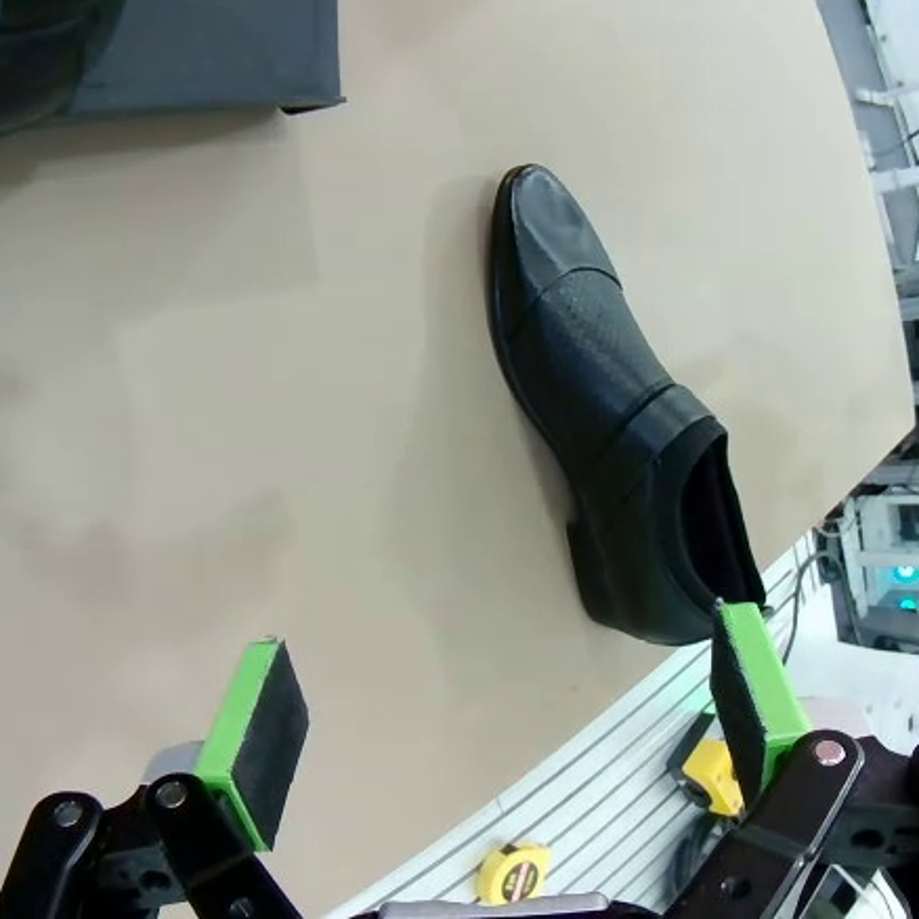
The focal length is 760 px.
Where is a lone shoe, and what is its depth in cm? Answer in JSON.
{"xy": [630, 437], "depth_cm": 36.5}
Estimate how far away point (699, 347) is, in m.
0.52
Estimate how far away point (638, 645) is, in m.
0.47
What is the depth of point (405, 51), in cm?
37.1
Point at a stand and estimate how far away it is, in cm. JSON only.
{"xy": [240, 17], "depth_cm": 24.2}
